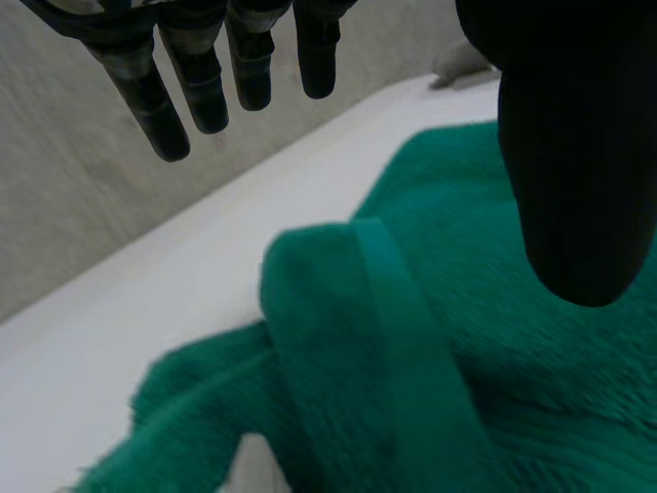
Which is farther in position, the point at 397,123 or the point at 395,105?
the point at 395,105

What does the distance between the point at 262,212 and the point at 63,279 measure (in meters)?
0.317

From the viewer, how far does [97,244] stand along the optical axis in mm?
573

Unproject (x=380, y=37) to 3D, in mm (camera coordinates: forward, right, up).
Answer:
(894, 113, 474)

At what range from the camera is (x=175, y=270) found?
1.331 feet

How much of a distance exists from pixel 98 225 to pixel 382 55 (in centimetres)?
68.7

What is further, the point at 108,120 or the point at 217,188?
the point at 217,188

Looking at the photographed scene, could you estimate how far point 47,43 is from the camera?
0.514 m

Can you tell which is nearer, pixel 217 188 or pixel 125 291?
pixel 125 291

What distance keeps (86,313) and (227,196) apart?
0.853 ft

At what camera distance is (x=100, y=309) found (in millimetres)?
398

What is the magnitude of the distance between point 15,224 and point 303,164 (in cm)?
38.0

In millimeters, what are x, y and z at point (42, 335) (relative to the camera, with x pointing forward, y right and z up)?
(405, -291, -87)

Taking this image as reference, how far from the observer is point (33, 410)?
10.91 inches

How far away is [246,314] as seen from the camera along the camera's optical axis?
0.272 metres

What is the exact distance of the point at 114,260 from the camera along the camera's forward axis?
1.824ft

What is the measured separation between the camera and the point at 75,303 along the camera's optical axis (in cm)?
45.2
